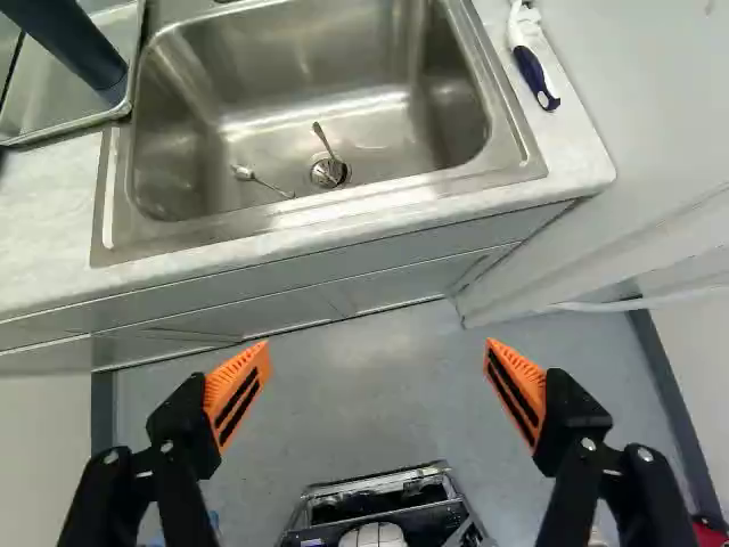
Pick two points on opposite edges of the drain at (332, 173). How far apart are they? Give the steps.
Real size ≈ 9.3 cm
Endpoints: (310, 173), (350, 173)
Size in pixels = 350 - 310 = 40 px
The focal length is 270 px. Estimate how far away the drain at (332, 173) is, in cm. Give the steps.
Distance = focal length × real size / size in pixels = 270 × 9.3 / 40 = 62.8 cm
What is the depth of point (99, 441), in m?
1.04
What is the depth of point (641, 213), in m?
0.35
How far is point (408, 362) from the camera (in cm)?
116.6
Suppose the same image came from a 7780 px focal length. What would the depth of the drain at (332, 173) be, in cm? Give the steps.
Distance = focal length × real size / size in pixels = 7780 × 9.3 / 40 = 1808.8 cm
